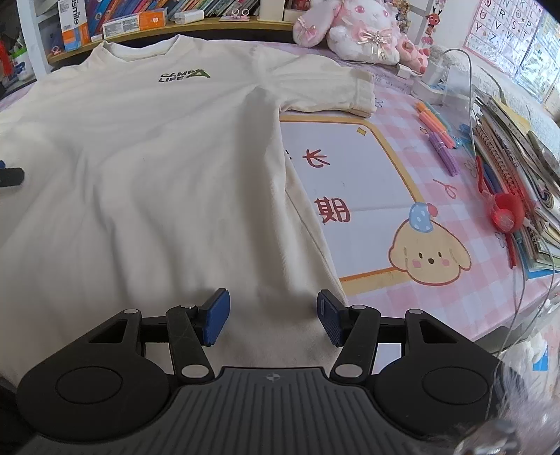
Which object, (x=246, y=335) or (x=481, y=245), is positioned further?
(x=481, y=245)

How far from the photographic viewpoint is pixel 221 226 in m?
0.19

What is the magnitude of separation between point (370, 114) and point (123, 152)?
29.0 centimetres

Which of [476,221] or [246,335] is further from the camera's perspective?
[476,221]

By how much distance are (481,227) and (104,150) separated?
0.42 m

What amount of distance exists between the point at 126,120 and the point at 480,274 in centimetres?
41.9

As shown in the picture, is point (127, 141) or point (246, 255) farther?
point (127, 141)

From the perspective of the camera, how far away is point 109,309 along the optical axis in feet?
0.48

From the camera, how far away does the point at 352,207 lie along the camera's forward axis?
0.22 meters

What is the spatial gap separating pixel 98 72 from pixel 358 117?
0.45 m

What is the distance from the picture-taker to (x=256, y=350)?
146mm

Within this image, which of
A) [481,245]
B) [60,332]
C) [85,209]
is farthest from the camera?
[481,245]

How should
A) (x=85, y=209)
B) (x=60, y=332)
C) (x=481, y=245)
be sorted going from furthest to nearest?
(x=481, y=245)
(x=85, y=209)
(x=60, y=332)

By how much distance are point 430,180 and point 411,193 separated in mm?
46

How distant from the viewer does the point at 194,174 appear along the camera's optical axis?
0.700 feet

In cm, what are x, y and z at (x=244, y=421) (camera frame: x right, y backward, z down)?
(-0.5, -4.1, 3.7)

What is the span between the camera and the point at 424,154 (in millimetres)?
279

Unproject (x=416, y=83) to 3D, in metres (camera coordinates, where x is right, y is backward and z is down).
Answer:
(0.269, -0.371, -0.277)

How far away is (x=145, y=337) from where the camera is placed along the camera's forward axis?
0.08 m

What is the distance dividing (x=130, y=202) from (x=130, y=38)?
1.543 feet

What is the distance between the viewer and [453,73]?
335mm

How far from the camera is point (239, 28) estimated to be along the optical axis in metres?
0.43

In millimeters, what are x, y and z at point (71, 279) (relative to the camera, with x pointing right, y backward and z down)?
(-149, -151, 35)
